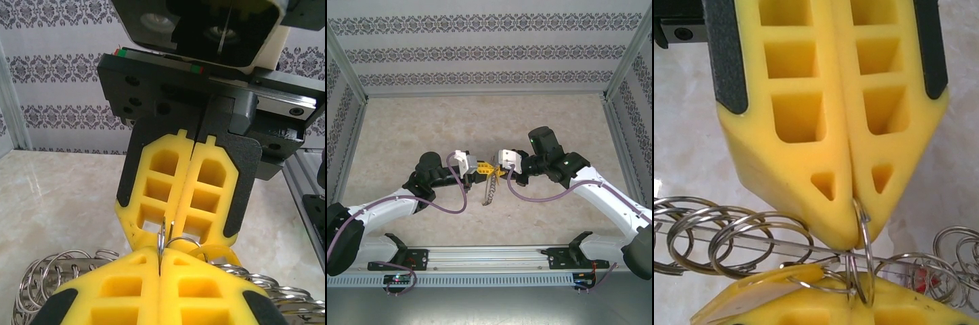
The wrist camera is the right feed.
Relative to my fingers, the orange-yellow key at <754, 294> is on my left.
